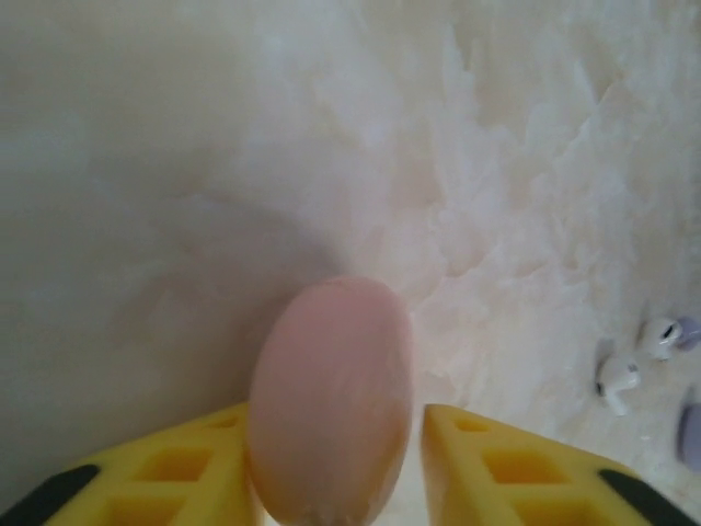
The marble table at (493, 163) appears at a camera distance of 0.144 m.
The distance between the camera and point (45, 317) comes out to 0.070 m.
When the pink case at (330, 401) and point (207, 144) are compared by camera distance, the farther is point (207, 144).
In this image, the depth of point (501, 368) is roughly 0.153 m.
By my estimate, point (294, 32) is 0.095 m from the camera.
Subtracting the depth of point (116, 466) from that of point (590, 345) gives 0.135 m.
The range from the camera to point (26, 123) is 0.067 m.
